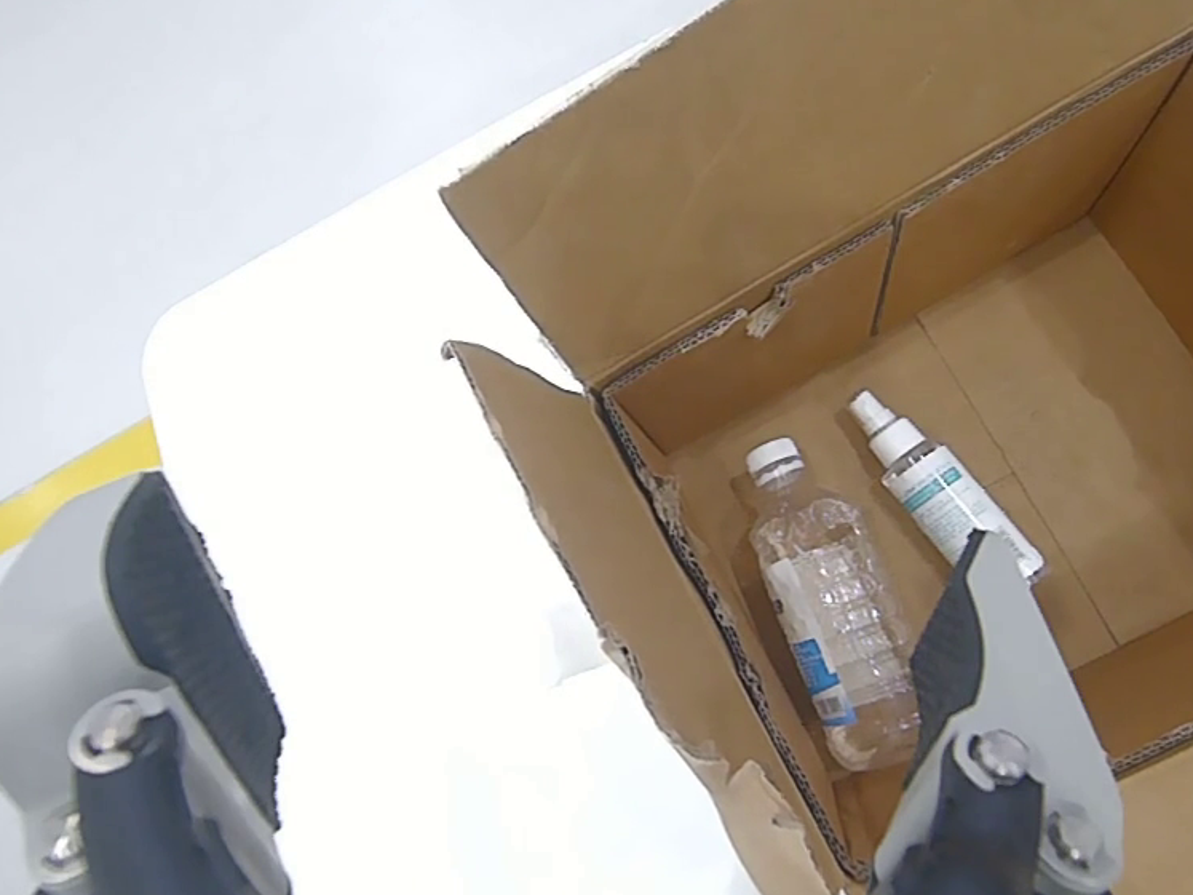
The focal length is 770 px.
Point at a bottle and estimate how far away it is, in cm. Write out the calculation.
Location: (828, 584)
Edges: (772, 439), (894, 764)
Span in the image = √((894 - 772)² + (764 - 439)²) = 347 px
True span ≈ 18.5 cm
Depth = focal length · true span / span in the image = 770 · 18.5 / 347 = 41.1 cm
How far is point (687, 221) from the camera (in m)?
0.298
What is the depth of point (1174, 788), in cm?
26.3
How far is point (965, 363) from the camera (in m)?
0.455
